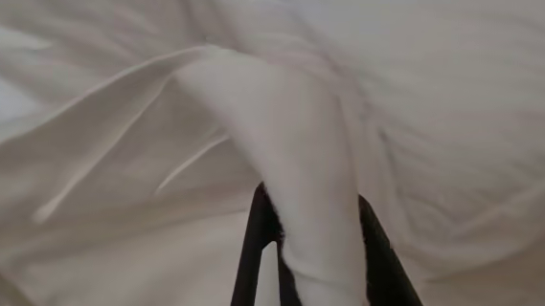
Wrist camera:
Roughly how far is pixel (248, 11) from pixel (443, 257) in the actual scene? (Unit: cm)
45.1
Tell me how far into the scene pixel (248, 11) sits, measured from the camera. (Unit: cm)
86.2
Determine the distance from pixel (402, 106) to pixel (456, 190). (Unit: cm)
10.1
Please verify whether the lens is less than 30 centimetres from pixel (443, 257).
No
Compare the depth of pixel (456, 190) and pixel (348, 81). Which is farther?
pixel (348, 81)
